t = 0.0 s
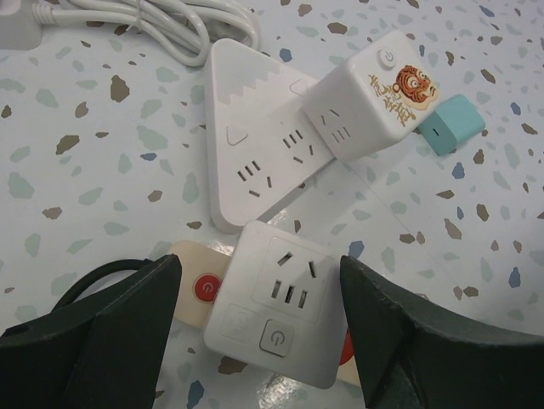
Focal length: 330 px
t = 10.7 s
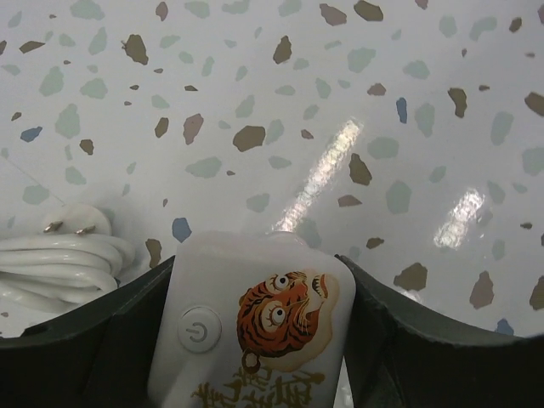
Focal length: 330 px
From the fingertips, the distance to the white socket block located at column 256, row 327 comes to 5.8 cm.
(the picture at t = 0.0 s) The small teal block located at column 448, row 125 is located 22.8 cm from the end effector's fingertips.
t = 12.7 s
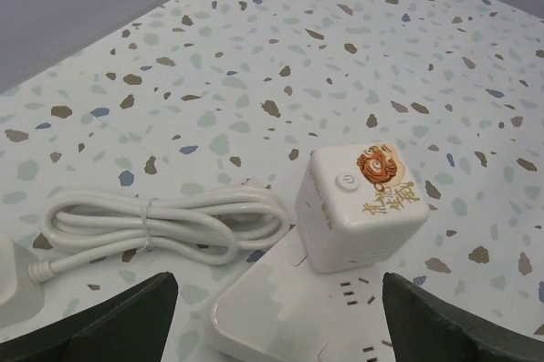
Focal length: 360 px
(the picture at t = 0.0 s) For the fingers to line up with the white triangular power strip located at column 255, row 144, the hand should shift 0.6 cm to the left.
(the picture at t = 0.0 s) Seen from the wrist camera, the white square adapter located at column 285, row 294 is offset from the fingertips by 1.1 cm to the right.
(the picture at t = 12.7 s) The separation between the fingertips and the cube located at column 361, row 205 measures 6.2 cm.
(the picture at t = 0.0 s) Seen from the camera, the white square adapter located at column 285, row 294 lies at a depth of 14.5 cm.
